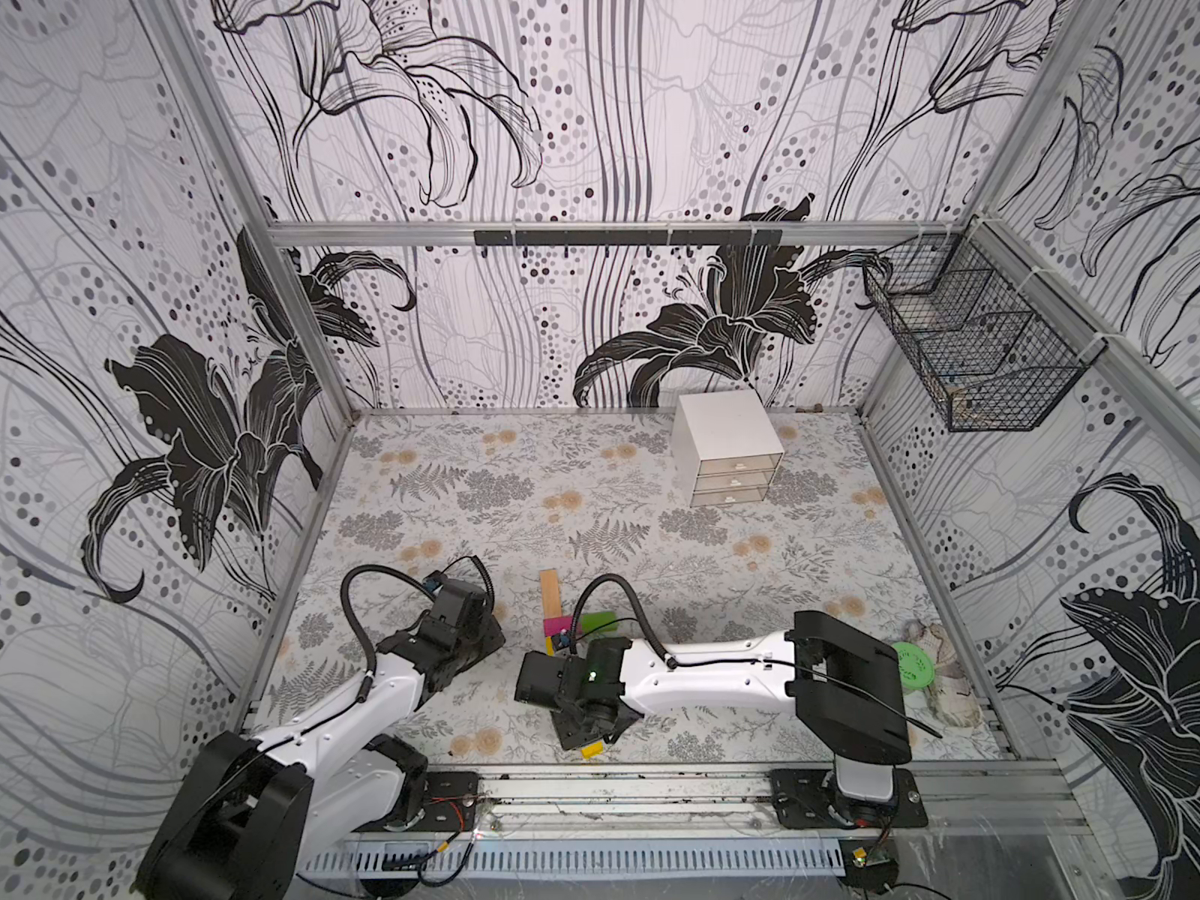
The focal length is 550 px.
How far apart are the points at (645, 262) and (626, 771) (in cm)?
84.4
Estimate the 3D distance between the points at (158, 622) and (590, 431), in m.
0.80
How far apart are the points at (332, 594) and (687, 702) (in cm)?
68.5
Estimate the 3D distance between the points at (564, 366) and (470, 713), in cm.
70.5
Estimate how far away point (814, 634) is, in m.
0.47
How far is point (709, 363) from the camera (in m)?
1.18
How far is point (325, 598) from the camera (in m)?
0.96
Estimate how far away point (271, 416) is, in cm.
98.9
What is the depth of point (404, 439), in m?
1.19
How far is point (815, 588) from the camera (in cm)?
95.8
